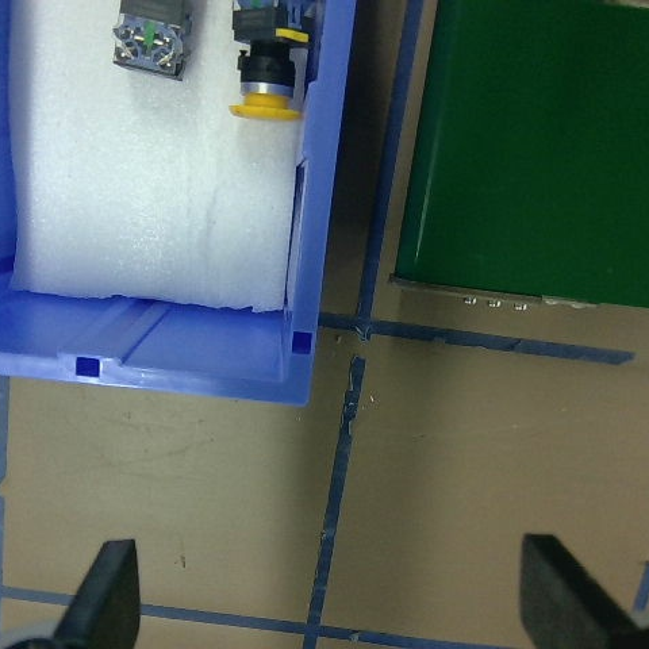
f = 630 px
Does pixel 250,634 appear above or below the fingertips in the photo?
below

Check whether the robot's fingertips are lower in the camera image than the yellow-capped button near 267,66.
yes

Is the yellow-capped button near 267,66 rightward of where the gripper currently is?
no

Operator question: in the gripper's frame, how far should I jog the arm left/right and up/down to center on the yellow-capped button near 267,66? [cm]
left: 1.8 and up: 17.4

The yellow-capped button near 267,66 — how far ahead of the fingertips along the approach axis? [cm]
19.0

